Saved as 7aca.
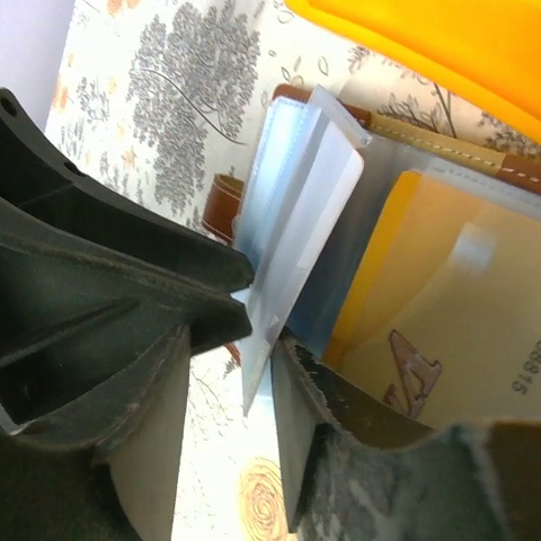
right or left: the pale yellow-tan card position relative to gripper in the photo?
right

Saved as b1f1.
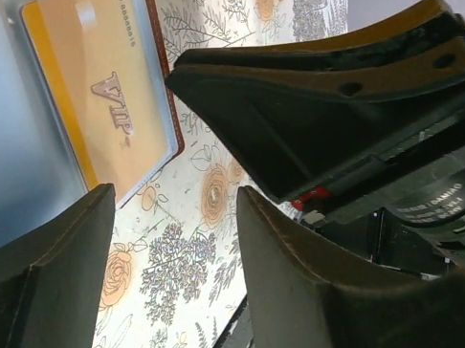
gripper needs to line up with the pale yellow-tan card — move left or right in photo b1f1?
left

